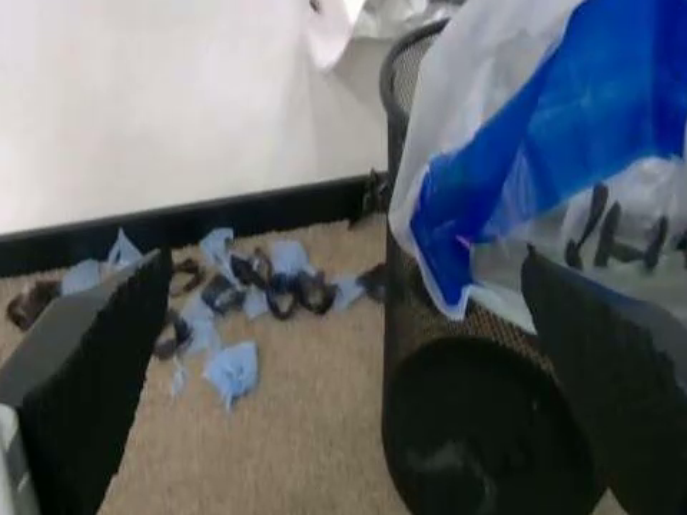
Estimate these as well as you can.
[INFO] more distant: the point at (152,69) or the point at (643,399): the point at (152,69)
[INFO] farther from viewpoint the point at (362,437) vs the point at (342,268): the point at (342,268)
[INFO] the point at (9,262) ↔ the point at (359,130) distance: 484 millimeters
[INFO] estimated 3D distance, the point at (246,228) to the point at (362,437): 286 millimeters
